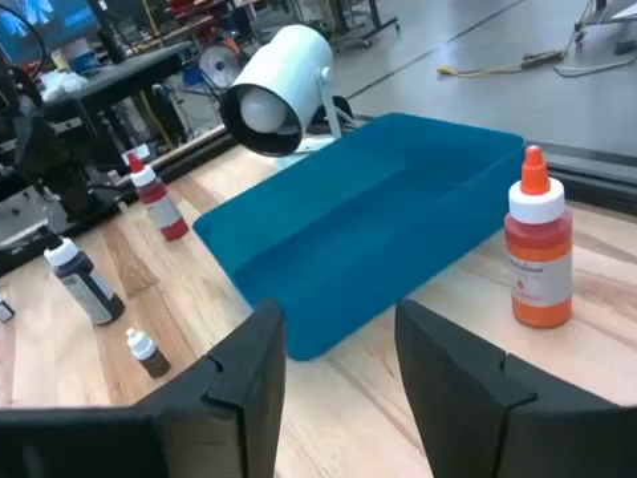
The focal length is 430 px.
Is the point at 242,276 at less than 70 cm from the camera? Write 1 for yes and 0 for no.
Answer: 1
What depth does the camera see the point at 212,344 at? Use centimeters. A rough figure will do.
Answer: Around 37 cm.
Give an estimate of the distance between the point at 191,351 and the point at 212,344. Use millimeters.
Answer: Around 20 mm.
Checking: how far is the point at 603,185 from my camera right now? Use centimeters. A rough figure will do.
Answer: Around 35 cm.
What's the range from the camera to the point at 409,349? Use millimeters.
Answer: Around 94 mm.
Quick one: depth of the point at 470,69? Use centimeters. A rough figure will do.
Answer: Around 312 cm.
